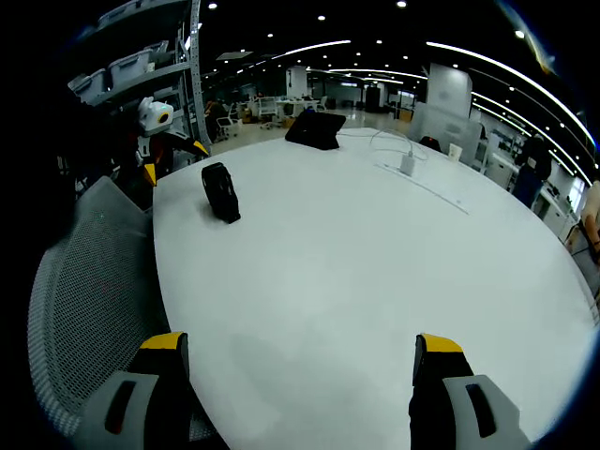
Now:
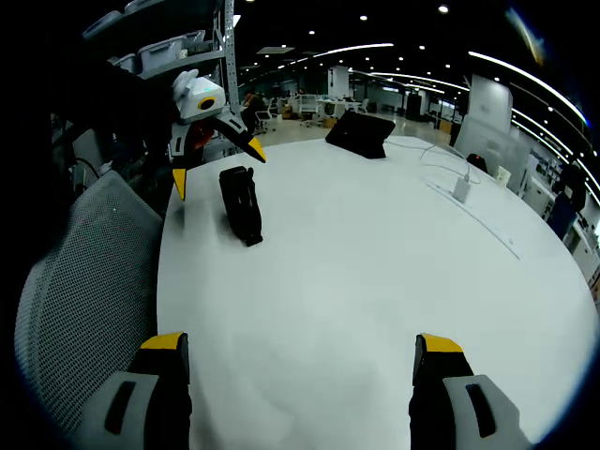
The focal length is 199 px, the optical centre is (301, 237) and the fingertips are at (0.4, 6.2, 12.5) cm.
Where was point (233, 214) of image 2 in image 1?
[216, 199]
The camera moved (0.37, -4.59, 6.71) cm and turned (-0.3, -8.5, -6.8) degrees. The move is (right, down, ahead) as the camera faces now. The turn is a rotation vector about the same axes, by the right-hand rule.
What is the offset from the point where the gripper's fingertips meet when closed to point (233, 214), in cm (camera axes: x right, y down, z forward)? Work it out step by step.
Match in image 1: (216, 199)
Lens distortion: too large to triangulate
Depth by eye ≈ 25.4 cm
Right of the camera ≈ -9.1 cm
Down from the camera ≈ -3.2 cm
Offset = (right, down, depth) - fingertips = (-9.1, -3.2, 25.4) - (0.4, 6.2, 12.5) = (-9.5, -9.4, 12.9) cm
Between the fingers? no
